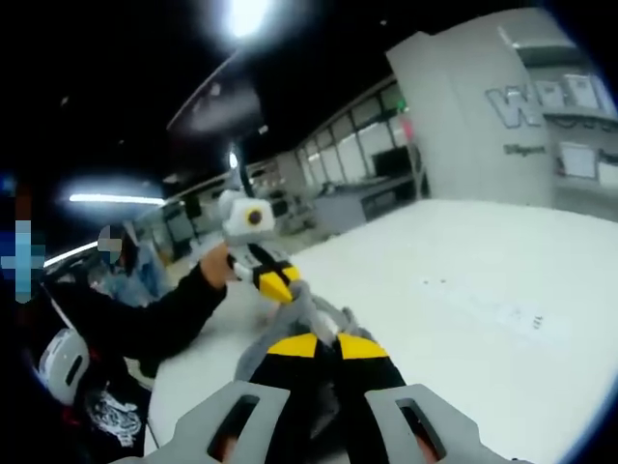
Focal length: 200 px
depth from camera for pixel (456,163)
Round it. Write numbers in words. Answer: One hundred ninety-four centimetres.
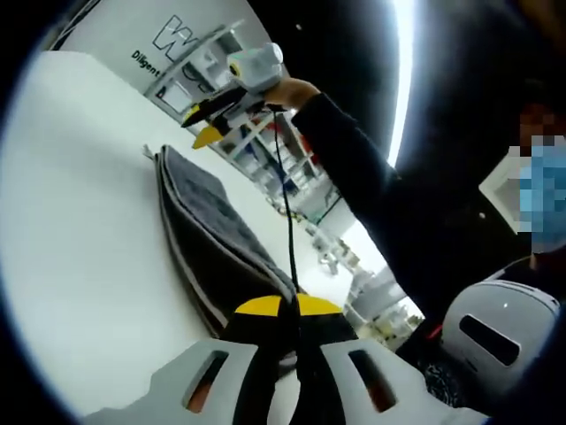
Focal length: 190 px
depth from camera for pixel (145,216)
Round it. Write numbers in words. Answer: Fifteen centimetres.
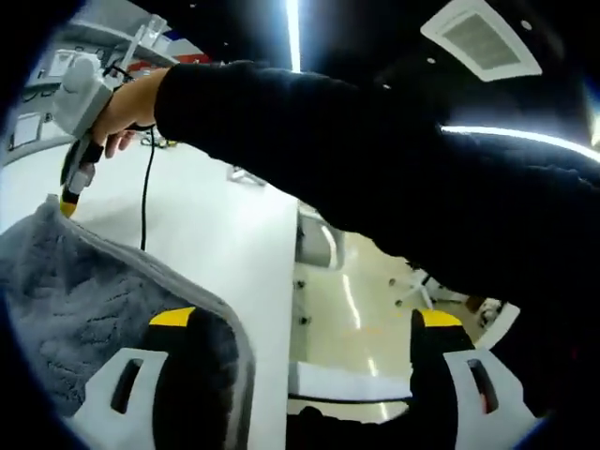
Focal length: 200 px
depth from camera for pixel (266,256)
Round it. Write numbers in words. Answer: Twenty-six centimetres.
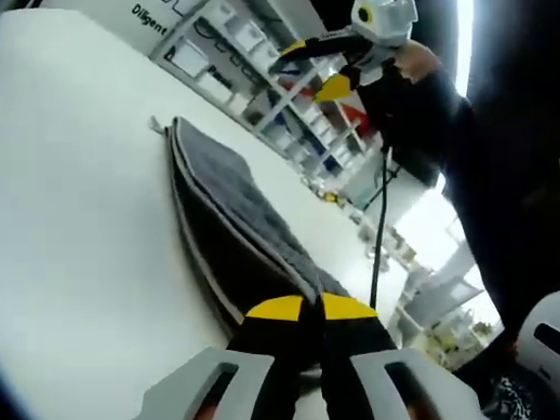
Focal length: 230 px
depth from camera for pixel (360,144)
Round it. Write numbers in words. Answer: Four hundred twenty-one centimetres.
